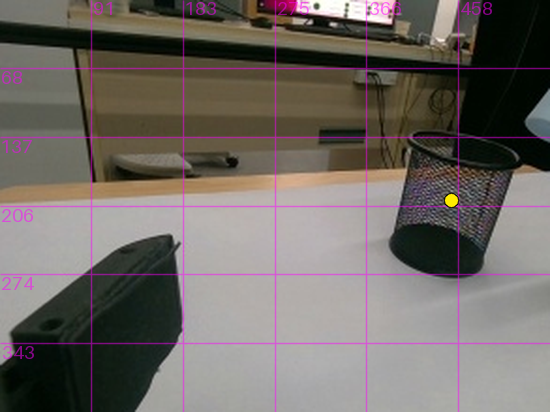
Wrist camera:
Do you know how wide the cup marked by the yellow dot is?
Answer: 76 mm.
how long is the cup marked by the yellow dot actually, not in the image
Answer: 126 mm.
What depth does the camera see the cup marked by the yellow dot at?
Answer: 305 mm.
